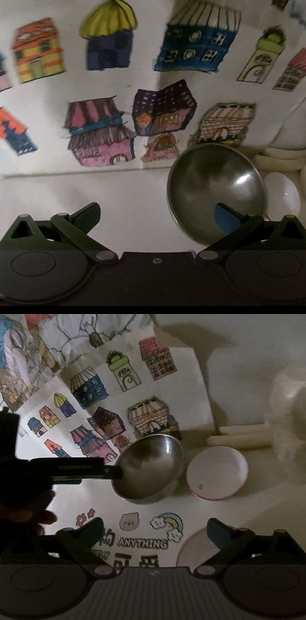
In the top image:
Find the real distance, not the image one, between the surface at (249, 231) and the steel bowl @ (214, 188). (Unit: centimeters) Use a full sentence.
The surface at (249, 231) and the steel bowl @ (214, 188) sit about 13.0 centimeters from each other.
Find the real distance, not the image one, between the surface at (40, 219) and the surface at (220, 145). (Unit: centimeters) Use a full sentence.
The surface at (40, 219) and the surface at (220, 145) sit about 25.3 centimeters from each other.
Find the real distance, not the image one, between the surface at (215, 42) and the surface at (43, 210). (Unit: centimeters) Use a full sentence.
The surface at (215, 42) and the surface at (43, 210) sit about 26.3 centimeters from each other.
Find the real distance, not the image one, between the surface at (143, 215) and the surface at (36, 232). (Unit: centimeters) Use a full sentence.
The surface at (143, 215) and the surface at (36, 232) sit about 15.5 centimeters from each other.
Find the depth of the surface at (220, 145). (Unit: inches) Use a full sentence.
The z-distance from the camera to the surface at (220, 145) is 8.1 inches.
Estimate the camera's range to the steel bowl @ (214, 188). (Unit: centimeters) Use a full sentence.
In this image, the depth of the steel bowl @ (214, 188) is roughly 19.9 centimeters.
